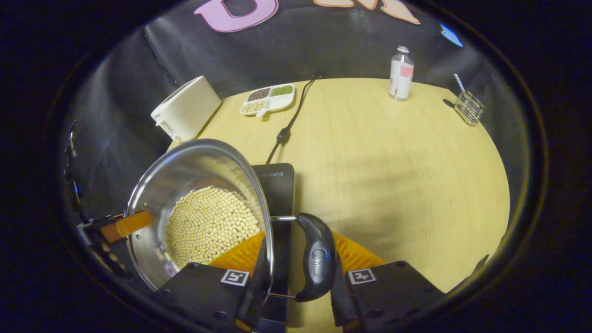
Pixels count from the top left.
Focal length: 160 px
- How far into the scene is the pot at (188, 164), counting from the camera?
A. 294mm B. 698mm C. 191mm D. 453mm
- C.
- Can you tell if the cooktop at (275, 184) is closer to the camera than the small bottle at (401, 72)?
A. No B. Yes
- B.
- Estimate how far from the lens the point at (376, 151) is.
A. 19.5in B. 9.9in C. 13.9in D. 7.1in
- B.
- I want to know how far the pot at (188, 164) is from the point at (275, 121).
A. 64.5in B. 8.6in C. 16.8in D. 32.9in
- B.
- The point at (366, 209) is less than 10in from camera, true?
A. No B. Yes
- B.
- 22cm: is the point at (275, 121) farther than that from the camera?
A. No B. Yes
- B.
